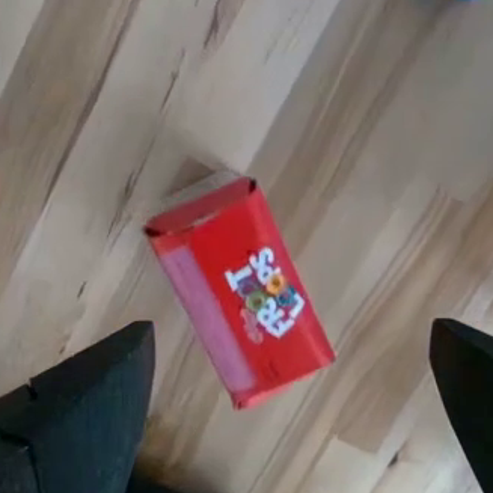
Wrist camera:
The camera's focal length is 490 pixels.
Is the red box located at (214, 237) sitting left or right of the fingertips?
left
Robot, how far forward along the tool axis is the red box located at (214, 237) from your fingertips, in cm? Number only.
5.2
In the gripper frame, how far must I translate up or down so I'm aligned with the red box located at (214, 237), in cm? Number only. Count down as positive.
-0.6
